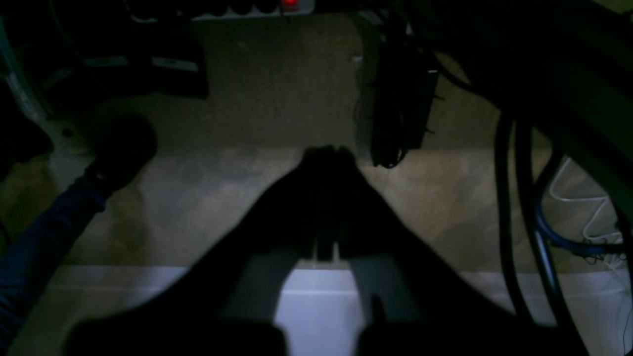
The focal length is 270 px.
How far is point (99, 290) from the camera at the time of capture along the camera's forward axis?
3.620 feet

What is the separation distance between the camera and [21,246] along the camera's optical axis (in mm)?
529

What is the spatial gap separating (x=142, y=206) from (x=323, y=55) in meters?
0.798

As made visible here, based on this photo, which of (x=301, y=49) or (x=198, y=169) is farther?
(x=198, y=169)

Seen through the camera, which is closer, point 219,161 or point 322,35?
point 322,35

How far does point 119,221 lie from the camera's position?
3.229ft

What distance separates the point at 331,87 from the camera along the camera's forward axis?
2.077ft

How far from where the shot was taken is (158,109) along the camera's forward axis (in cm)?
69.0

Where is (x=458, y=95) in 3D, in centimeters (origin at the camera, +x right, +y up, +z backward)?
(34.0, 21.2, -66.6)

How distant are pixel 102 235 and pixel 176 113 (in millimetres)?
716

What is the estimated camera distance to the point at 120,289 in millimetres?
1114

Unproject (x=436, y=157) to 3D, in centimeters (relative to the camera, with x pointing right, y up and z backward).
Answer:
(33.5, 6.7, -78.3)

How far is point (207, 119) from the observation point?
27.64 inches

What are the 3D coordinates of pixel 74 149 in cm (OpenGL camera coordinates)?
(-72.5, 9.2, -77.9)

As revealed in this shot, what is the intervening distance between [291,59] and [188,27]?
8.75 inches

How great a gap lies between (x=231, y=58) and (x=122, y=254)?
101.8 centimetres

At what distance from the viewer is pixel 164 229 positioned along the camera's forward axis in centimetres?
100.4

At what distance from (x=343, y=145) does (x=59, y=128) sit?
31.13 inches

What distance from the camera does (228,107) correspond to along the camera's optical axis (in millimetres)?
677

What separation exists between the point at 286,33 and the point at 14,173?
100.5cm

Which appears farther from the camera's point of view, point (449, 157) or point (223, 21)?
point (449, 157)
